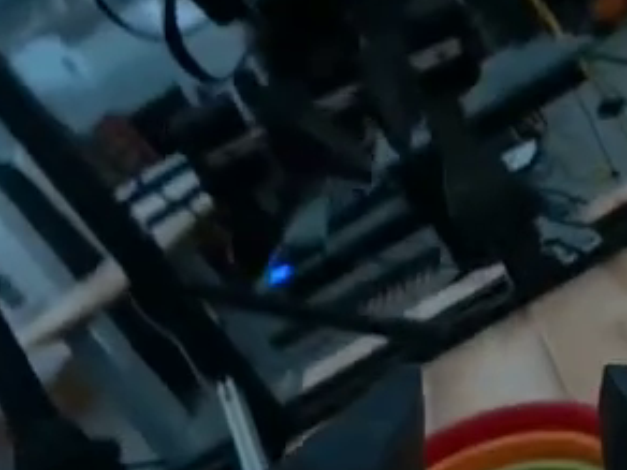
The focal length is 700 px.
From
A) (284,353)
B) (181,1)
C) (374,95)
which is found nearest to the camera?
(374,95)

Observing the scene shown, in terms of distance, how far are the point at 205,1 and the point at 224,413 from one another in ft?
1.689

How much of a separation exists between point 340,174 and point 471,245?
0.435 m

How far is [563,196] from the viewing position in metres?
0.906

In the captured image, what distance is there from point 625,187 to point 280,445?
0.553 metres

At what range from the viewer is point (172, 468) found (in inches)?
36.94

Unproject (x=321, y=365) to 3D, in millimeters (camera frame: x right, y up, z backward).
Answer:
(13, -175, -941)

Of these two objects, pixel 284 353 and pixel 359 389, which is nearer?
pixel 359 389

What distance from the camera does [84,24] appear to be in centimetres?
461.2

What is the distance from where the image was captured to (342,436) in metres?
0.077

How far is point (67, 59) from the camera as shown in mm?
4631

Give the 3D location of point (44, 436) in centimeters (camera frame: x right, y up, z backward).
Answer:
(-32.6, -25.1, -92.6)

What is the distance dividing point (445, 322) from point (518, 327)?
0.094 meters

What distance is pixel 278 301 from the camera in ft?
2.611

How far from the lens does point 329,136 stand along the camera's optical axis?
0.382 metres

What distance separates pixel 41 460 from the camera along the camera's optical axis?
91.1cm

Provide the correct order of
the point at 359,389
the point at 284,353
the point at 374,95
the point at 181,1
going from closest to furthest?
the point at 374,95 → the point at 181,1 → the point at 359,389 → the point at 284,353

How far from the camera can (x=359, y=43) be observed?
40.3cm

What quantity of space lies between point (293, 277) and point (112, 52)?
3735 millimetres

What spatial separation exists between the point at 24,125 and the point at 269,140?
17.84 inches

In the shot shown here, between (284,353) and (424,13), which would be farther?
(284,353)

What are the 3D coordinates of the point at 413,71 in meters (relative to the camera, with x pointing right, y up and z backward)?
(0.062, 0.099, -0.426)
